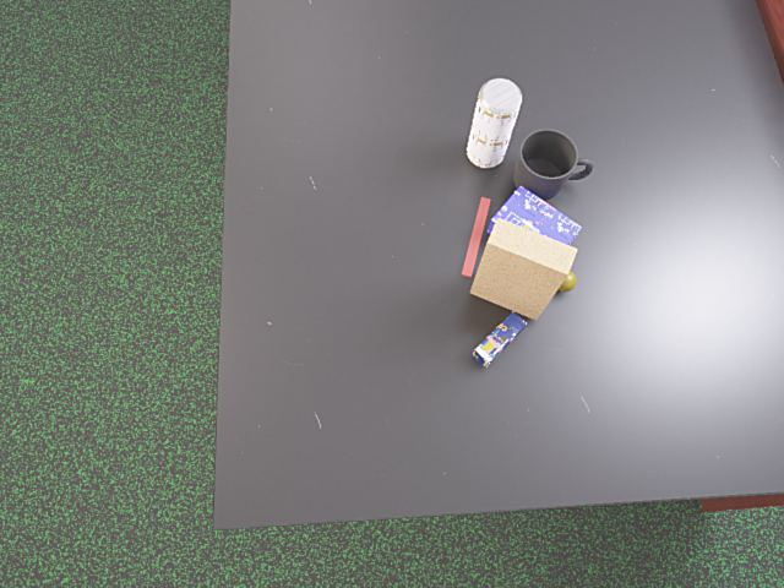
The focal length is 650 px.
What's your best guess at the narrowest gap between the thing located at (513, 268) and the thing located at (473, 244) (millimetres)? Around 7mm.
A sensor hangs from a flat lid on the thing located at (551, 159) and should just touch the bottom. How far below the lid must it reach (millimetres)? Around 62mm.
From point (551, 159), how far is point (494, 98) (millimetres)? Around 160mm.
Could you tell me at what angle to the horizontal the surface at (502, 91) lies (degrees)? Around 0 degrees.
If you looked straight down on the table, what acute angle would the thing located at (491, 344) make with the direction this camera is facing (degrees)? Around 44 degrees.
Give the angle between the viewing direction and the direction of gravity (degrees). Around 21 degrees.
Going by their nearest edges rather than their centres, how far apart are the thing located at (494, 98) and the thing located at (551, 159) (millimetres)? Around 19mm.
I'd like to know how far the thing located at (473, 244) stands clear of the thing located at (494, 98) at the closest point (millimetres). Around 47mm.
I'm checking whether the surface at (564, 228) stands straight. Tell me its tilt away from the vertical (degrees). Around 90 degrees.
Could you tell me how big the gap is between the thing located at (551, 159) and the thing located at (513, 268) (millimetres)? Around 127mm.
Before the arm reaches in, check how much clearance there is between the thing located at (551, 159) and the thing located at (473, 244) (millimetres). Around 42mm.
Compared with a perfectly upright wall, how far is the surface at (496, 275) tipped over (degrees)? Around 0 degrees.
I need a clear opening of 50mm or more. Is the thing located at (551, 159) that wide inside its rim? Yes.
